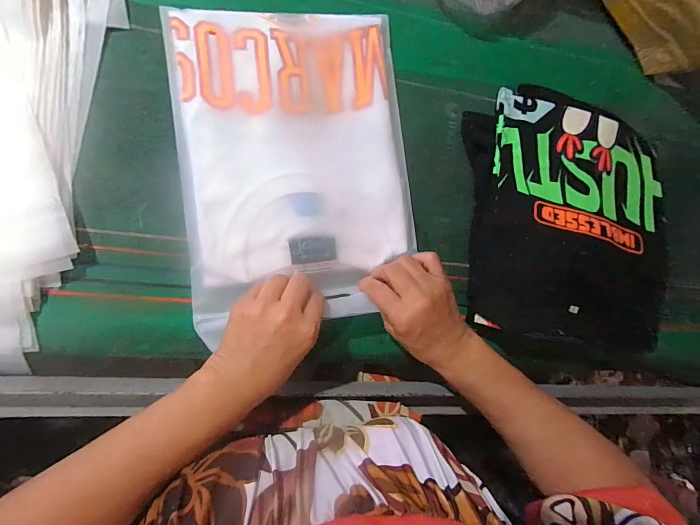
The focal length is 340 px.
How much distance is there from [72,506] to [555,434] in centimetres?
39.0

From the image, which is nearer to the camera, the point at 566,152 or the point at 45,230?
the point at 45,230

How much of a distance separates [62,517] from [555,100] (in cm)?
59.2

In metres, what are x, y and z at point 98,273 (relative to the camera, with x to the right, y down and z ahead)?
(-0.249, 0.011, 0.338)

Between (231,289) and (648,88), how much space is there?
646 mm

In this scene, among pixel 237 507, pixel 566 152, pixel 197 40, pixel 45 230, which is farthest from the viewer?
pixel 566 152

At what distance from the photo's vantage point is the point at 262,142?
1.160 ft

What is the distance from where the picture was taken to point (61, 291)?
32.8 centimetres

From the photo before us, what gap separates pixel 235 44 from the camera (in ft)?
1.164

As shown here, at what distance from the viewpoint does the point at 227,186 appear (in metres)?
0.344

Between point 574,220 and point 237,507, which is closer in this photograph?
point 237,507

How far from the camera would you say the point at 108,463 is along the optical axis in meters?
0.249

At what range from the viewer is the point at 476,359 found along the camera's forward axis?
340 millimetres

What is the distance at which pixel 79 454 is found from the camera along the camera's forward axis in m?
0.246

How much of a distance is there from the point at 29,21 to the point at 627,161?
25.34 inches

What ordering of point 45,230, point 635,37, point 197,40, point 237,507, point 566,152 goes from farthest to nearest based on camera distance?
point 635,37 → point 566,152 → point 197,40 → point 45,230 → point 237,507

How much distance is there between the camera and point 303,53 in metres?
0.371

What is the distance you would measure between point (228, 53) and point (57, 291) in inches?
11.47

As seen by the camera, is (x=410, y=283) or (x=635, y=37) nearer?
(x=410, y=283)

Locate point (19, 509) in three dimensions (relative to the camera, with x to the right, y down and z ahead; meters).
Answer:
(-0.219, 0.164, 0.225)

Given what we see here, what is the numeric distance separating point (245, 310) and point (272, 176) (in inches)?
5.68

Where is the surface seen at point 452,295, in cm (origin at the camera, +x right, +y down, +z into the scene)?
(10.5, 3.4, 35.1)

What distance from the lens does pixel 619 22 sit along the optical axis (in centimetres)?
47.6
